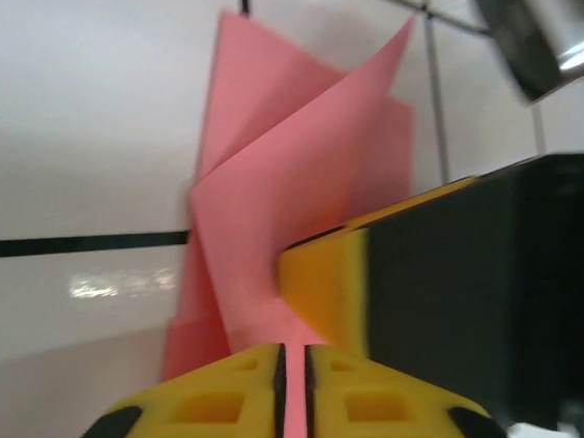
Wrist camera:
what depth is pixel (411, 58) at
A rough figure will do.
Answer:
Pixel (411, 58) sits about 18 cm away.
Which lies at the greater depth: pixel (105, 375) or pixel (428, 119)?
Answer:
Pixel (428, 119) is deeper.
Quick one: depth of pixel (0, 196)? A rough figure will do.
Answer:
I'd estimate 9 cm.
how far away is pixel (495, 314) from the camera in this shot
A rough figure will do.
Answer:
Maybe 9 cm.
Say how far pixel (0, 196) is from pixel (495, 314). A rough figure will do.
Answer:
They're about 11 cm apart.
